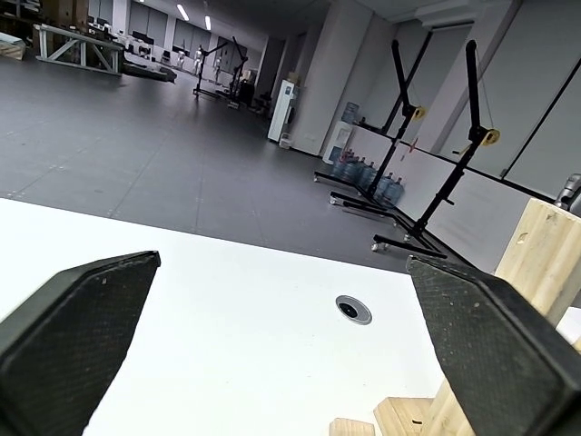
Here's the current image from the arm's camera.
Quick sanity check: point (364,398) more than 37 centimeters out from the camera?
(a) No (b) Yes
a
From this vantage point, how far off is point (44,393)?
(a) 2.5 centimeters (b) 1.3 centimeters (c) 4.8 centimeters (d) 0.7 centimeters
c
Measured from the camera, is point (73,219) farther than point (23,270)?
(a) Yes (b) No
a
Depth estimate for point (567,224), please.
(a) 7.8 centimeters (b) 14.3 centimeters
b
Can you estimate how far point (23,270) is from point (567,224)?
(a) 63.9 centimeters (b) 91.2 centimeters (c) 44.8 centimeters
c
